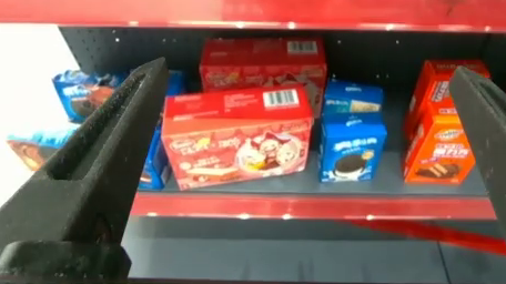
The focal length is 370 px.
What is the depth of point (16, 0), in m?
0.349
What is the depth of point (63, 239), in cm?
6.6
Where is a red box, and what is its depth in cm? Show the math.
Position in the image: (239, 138)
Opposite edges: (163, 145), (312, 124)
Apparent size = √((312 - 163)² + (145 - 124)²) = 150 px
Actual size ≈ 22.8 cm
Distance from the camera = focal length × actual size / apparent size = 370 × 22.8 / 150 = 56.2 cm
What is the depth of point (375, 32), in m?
0.718
